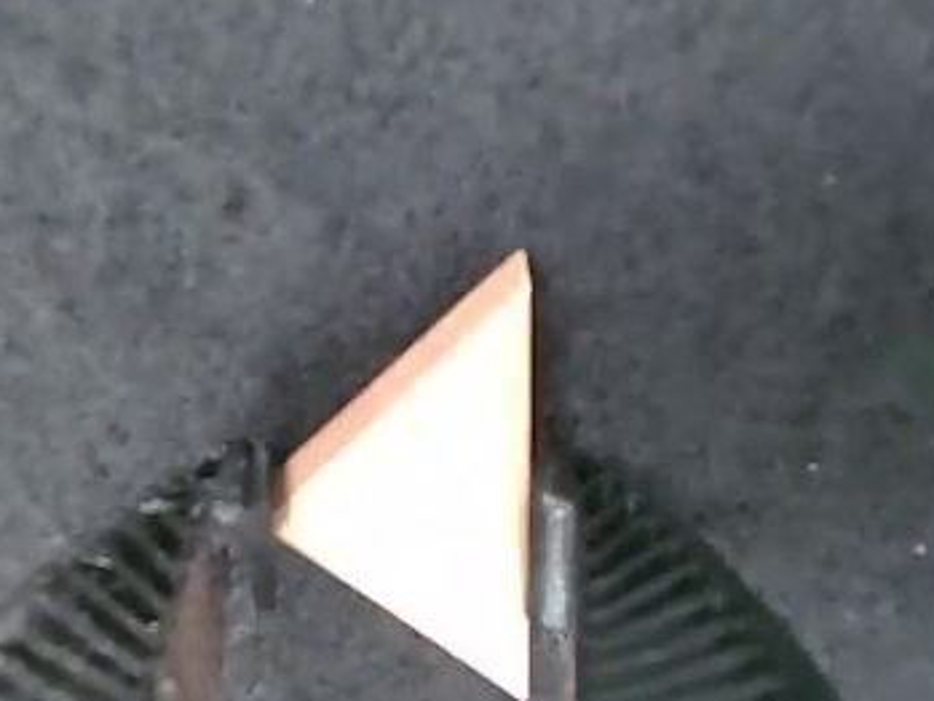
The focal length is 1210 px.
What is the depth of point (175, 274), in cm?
10.6
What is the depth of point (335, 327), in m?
0.108
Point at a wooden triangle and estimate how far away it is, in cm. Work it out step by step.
Location: (440, 493)
Opposite edges: (282, 476), (531, 476)
Size in the image = 531 - 282 = 249 px
Physical size ≈ 2.3 cm
Distance from the camera = focal length * physical size / size in the image = 1210 * 2.3 / 249 = 11.2 cm
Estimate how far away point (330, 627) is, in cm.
12.7
